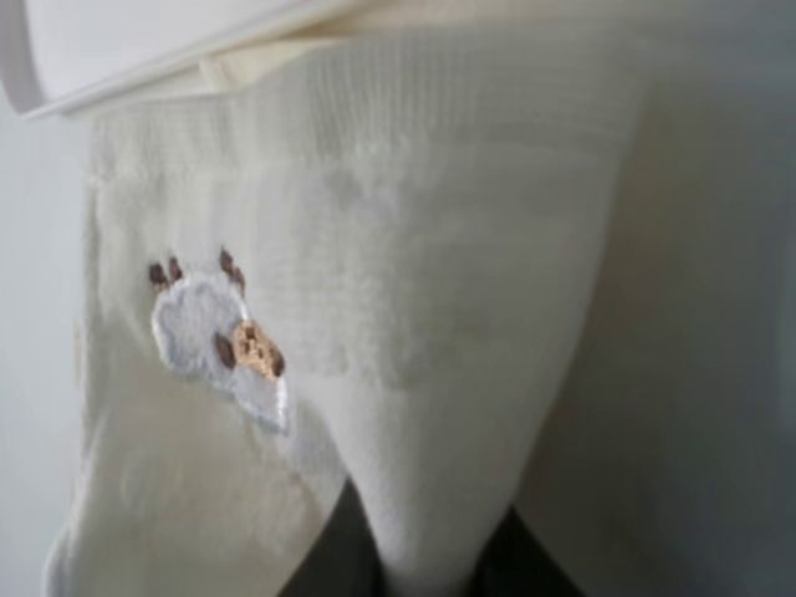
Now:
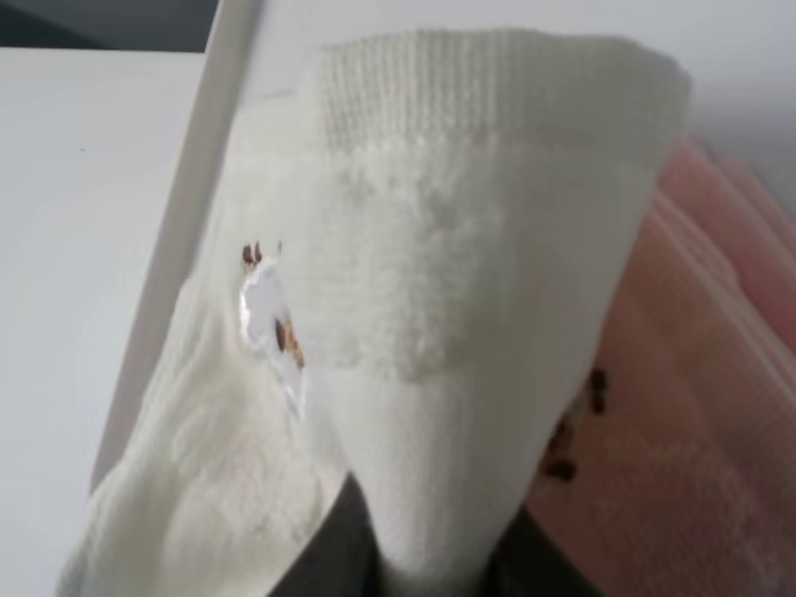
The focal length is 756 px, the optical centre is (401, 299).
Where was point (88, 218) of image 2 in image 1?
out of view
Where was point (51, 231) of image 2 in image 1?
out of view
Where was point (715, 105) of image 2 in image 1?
out of view
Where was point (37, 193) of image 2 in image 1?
out of view
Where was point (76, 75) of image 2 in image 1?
out of view
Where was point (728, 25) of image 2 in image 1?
out of view
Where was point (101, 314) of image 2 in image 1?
out of view
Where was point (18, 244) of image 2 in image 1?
out of view
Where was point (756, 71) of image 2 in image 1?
out of view
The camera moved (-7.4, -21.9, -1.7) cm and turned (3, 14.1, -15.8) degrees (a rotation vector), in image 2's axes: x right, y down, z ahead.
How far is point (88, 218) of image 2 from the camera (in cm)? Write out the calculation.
In image 1: out of view, so can't triangulate
Depth ≈ 33.0 cm
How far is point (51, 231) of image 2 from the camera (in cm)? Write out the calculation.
In image 1: out of view, so can't triangulate
Depth ≈ 34.9 cm
